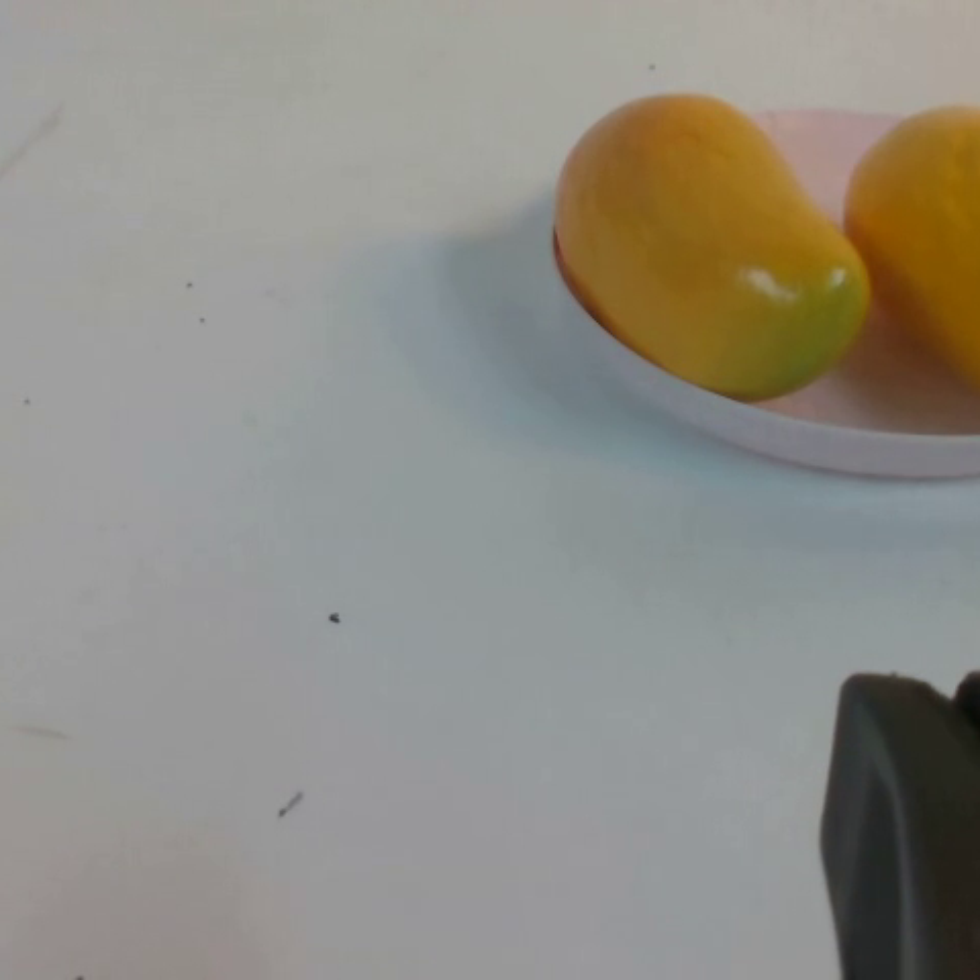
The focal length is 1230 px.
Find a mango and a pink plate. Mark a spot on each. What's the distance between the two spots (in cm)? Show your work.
Mango: at (699, 254), depth ≈ 29.9 cm
Pink plate: at (889, 413), depth ≈ 33.2 cm
Gap in the image plane ≈ 6.8 cm
Depth gap = 33.2 - 29.9 = 3.3 cm
Straight-line distance = √(gap in the image plane² + depth gap²) = √(6.8² + 3.3²) = 7.6 cm
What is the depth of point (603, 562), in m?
0.299
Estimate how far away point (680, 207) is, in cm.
30.5
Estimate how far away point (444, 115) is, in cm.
47.7
